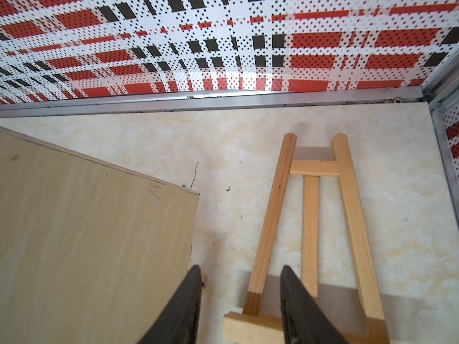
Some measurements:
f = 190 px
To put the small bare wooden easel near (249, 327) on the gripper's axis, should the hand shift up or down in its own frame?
Down.
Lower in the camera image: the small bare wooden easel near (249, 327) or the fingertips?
The small bare wooden easel near (249, 327).
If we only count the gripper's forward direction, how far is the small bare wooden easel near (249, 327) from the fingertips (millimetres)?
Around 51 millimetres.
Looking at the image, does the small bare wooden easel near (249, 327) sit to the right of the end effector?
Yes.
